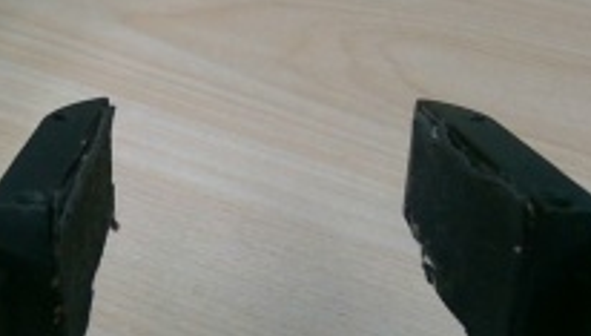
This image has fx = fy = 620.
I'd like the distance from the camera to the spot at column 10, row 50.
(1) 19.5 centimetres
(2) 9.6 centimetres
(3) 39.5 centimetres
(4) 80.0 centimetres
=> (1) 19.5 centimetres
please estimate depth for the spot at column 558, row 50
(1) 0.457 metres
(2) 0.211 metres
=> (2) 0.211 metres
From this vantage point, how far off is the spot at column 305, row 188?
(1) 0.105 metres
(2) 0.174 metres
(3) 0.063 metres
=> (2) 0.174 metres
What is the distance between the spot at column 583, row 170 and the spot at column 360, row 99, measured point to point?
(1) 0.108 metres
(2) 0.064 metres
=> (2) 0.064 metres
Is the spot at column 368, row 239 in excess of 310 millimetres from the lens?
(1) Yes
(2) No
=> (2) No
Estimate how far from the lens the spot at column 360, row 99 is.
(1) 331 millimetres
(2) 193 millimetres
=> (2) 193 millimetres
